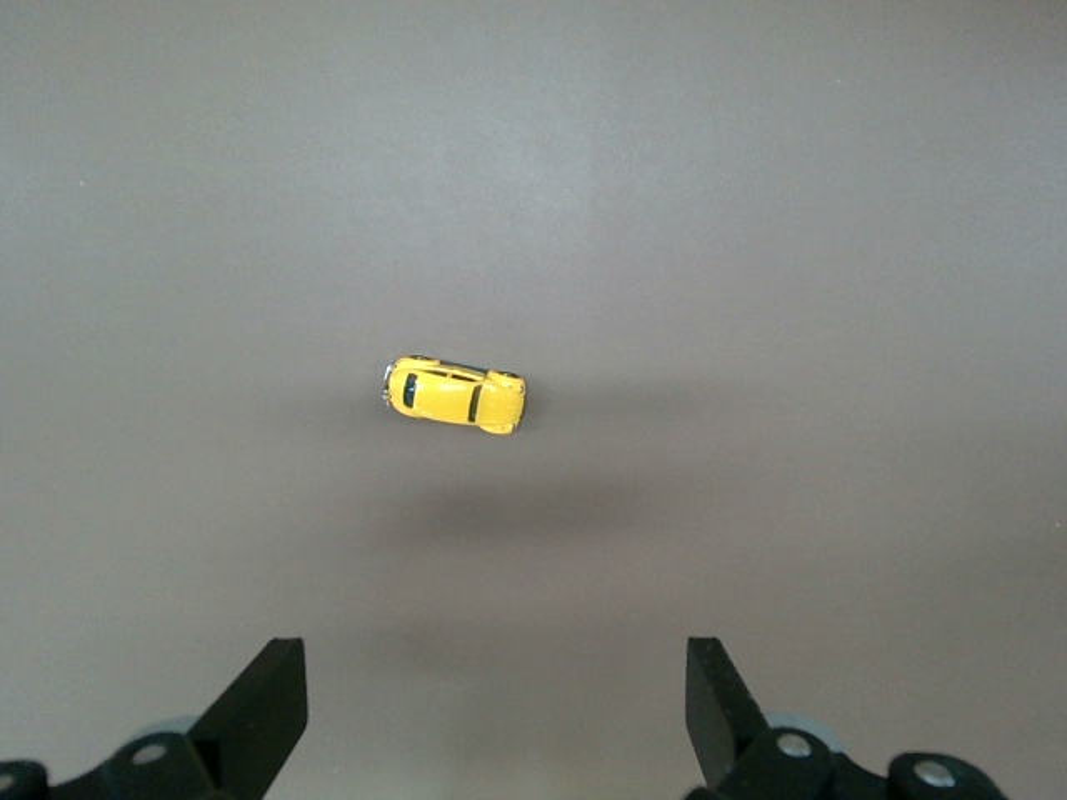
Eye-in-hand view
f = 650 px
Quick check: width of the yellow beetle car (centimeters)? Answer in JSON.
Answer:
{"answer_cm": 4}
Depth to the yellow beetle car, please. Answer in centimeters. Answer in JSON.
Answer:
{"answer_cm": 49}
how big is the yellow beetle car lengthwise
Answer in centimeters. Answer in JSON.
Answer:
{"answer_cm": 11}
